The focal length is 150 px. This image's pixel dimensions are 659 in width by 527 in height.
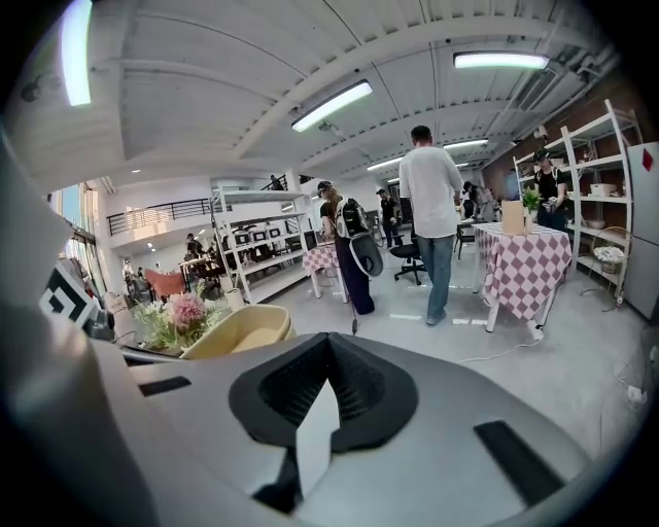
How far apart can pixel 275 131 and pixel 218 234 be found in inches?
81.46

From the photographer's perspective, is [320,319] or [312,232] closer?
[320,319]

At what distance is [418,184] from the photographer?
111.4 cm

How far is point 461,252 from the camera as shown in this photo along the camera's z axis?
272.1 cm

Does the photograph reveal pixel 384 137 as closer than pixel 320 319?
No

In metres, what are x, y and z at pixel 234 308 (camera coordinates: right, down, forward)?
(-1.530, 0.736, 2.175)

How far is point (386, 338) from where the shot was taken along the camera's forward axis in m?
1.242

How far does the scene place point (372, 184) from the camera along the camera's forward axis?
192.50 inches

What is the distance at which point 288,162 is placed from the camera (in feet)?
11.539

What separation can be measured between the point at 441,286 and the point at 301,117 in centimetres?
261.0

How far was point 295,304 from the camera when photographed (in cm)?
227.5

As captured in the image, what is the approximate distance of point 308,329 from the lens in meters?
1.608

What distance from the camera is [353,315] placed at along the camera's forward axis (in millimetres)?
1694

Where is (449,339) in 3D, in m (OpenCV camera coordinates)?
(0.954, 0.624, 0.999)

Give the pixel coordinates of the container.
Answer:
[238, 330]

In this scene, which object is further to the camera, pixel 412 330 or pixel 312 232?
pixel 312 232

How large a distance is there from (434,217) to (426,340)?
3.295ft

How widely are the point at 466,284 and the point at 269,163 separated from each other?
4.349 m
